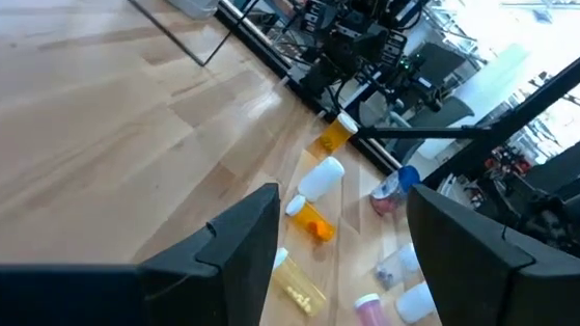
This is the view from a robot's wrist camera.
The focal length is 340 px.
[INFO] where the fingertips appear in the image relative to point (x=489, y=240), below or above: Above
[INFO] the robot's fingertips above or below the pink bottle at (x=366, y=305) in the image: Above
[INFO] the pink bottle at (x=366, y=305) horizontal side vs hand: Right
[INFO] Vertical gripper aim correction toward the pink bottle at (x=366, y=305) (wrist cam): Down
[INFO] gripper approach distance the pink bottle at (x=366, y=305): 7.1 inches
